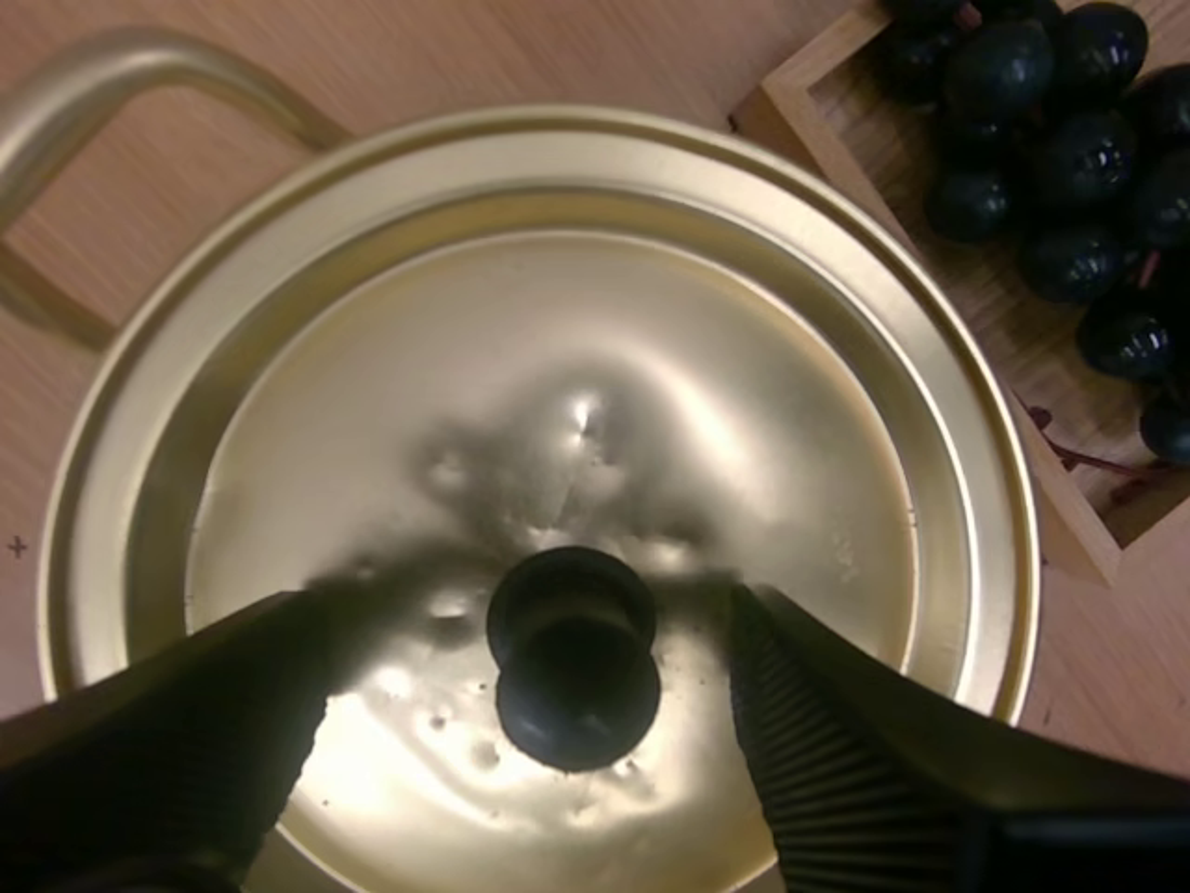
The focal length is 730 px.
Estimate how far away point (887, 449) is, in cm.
13.2
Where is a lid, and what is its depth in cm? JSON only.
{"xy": [560, 356], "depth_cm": 12.2}
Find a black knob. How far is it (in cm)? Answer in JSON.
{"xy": [573, 655], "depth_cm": 9.8}
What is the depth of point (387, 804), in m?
0.130
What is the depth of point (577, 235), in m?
0.121
